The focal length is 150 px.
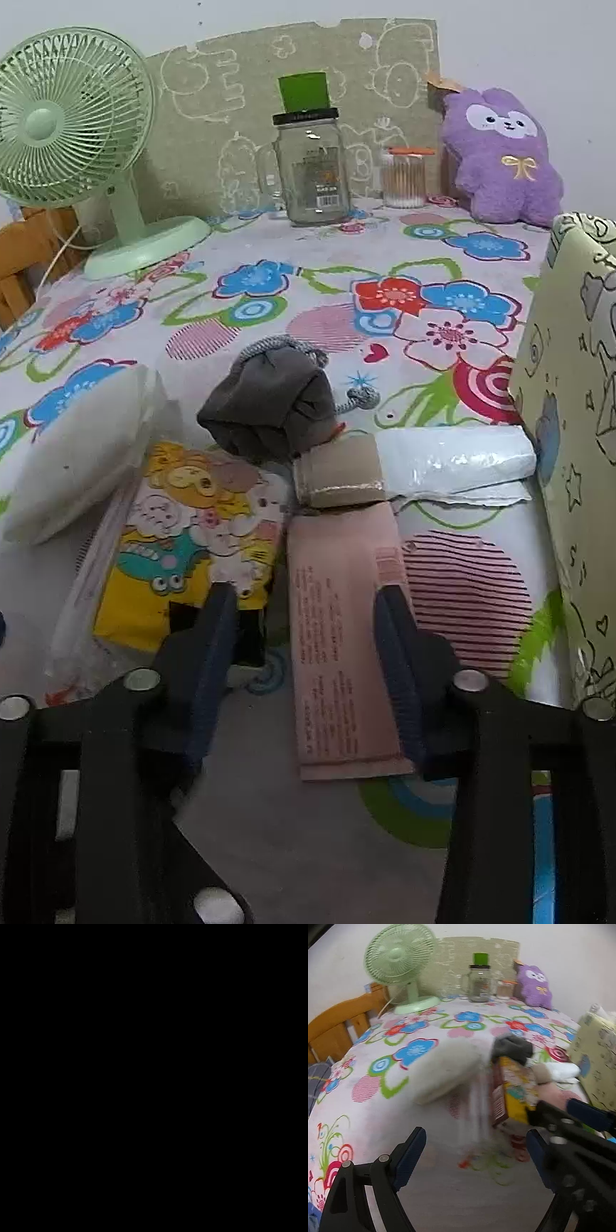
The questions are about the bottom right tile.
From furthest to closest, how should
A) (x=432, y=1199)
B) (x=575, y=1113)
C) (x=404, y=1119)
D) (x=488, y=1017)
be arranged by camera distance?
(x=488, y=1017), (x=404, y=1119), (x=575, y=1113), (x=432, y=1199)

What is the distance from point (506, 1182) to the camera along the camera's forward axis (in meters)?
0.10

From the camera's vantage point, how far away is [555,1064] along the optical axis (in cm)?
17.4

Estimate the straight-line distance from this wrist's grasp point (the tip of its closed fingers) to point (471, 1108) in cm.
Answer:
3.0

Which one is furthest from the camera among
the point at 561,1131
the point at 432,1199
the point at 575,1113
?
the point at 575,1113

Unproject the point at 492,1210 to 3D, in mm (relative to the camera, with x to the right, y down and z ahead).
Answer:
(22, 105, 78)

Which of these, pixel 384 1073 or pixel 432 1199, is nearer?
pixel 432 1199

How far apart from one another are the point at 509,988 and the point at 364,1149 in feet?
2.04

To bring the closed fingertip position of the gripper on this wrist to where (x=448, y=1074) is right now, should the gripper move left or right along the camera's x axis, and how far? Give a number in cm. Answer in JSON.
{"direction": "left", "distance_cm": 2.6}

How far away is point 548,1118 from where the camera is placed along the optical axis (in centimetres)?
8.8

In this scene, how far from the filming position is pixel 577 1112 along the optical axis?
0.11 metres

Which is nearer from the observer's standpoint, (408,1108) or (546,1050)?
(408,1108)

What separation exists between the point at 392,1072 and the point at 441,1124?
0.405 ft

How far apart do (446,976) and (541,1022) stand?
16.78 inches

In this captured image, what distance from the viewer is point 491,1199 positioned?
8.6cm

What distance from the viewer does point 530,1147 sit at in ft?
0.27

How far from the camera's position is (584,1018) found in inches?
5.63

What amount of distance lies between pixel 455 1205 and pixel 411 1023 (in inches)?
14.95

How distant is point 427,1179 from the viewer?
10.1cm

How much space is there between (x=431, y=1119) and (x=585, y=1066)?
0.706 ft

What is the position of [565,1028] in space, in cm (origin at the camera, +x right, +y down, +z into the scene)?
(28.4, -14.8, 32.0)

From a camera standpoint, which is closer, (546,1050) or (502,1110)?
(502,1110)

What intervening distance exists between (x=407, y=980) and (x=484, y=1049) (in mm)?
338

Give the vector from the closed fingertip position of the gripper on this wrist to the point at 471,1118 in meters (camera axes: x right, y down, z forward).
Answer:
(-0.001, -0.003, 0.018)

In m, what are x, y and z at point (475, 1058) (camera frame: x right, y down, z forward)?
(0.014, -0.021, 0.153)

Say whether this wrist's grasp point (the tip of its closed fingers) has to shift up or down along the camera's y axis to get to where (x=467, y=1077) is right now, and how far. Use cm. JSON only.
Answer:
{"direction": "up", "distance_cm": 4.5}

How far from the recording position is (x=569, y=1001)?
0.55 m
